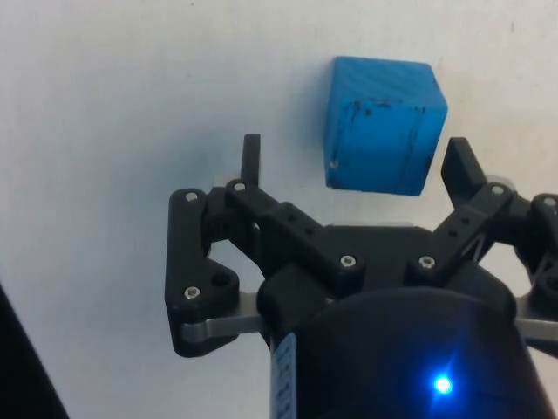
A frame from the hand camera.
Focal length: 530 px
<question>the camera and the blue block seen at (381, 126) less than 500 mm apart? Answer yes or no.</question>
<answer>Yes</answer>
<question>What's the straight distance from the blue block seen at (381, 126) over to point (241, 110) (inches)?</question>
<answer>Roughly 3.9 in.</answer>
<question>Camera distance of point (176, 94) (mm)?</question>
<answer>The depth is 294 mm.</answer>
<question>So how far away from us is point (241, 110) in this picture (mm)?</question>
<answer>It's 298 mm away.</answer>
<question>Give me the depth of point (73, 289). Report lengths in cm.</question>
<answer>About 39.4 cm.</answer>
